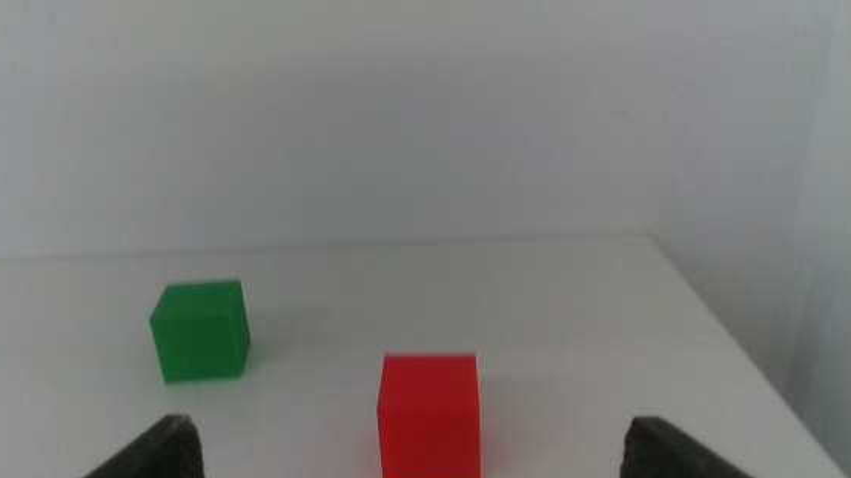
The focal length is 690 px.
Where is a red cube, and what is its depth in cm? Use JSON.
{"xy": [429, 385], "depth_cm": 35.2}
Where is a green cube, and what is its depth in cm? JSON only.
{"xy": [200, 329], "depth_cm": 44.7}
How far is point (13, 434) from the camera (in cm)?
42.3
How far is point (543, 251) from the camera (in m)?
0.621
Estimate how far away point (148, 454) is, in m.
0.098
